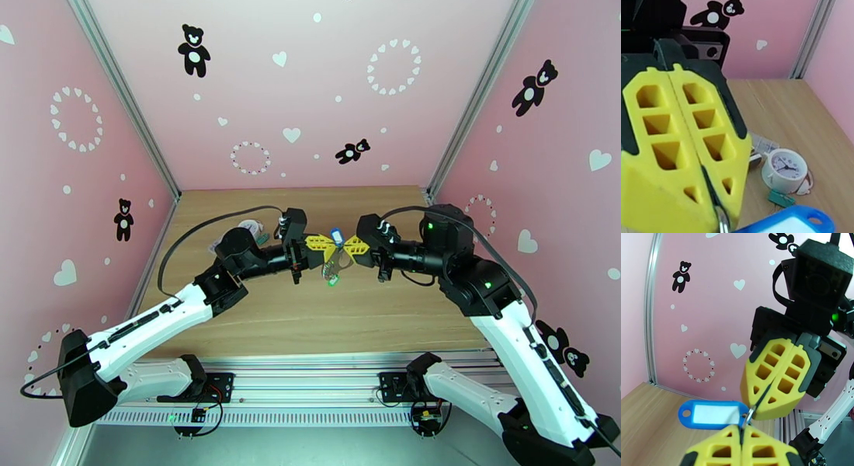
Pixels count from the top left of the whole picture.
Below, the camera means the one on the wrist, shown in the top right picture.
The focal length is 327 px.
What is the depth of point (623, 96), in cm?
11.0
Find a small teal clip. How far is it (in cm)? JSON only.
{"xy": [779, 198], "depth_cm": 61.5}
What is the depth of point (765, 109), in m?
0.827
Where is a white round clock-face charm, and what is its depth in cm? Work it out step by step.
Location: (785, 170)
Endpoints: (766, 161), (803, 180)
Apparent size = √((803 − 766)² + (180 − 161)²) = 42 px
Physical size ≈ 8.3 cm
Distance from the camera = focal length × physical size ÷ apparent size = 327 × 8.3 ÷ 42 = 64.6 cm
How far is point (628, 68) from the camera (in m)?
0.121
